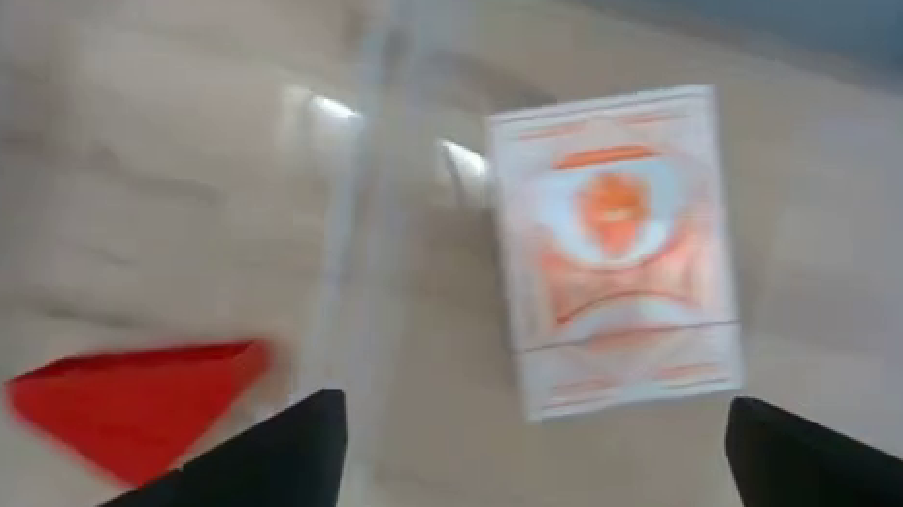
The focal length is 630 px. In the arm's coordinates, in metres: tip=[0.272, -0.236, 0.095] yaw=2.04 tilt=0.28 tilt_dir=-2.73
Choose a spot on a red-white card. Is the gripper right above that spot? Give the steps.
Red-white card: pixel (614, 251)
Spot straight below the gripper: (513, 353)
Error right in the image ≈ 0.031 m
Error up in the image ≈ 0.030 m
Image right, in the arm's axes = (cos(yaw), sin(yaw)) = (cos(2.04), sin(2.04)) = (-0.452, 0.892)
Image up, in the arm's axes = (-sin(yaw), cos(yaw)) = (-0.892, -0.452)
Move = error right × image right + error up × image up = 0.031 × (-0.452, 0.892) + 0.030 × (-0.892, -0.452) = (-0.041, 0.014) m
New position = tip + move = (0.272, -0.236) + (-0.041, 0.014) = (0.231, -0.222) m
Distance to move = √((-0.041)² + 0.014²) = 0.043 m
Lined up (within 0.02 m)? 0.043 ≥ 0.02, so no
